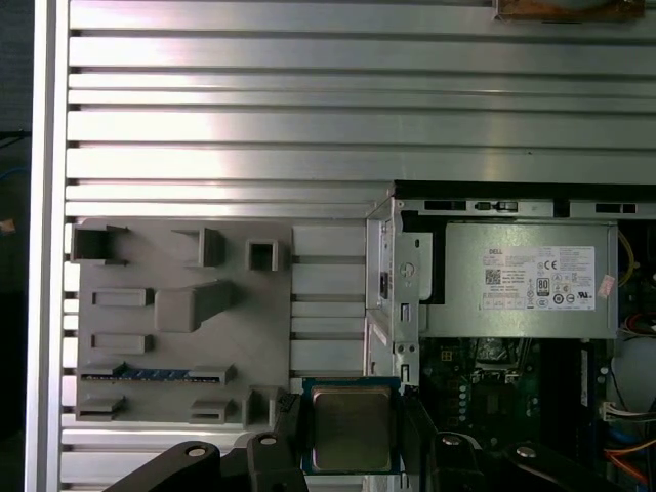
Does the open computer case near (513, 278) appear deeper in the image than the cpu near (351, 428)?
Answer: yes
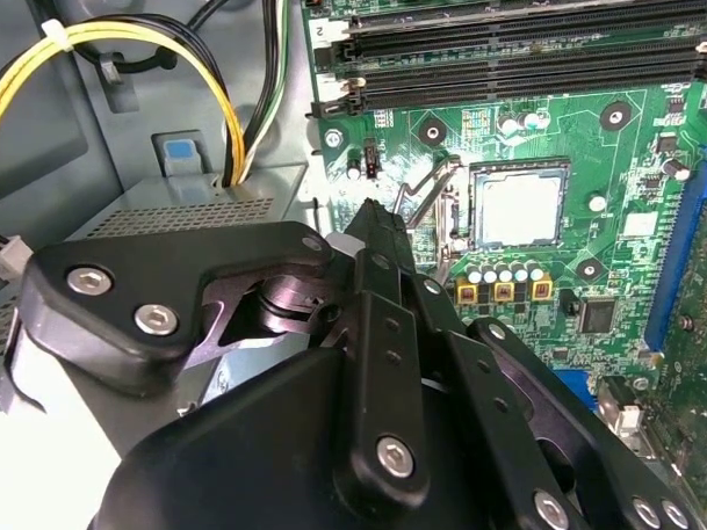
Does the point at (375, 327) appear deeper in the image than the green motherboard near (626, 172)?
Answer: no
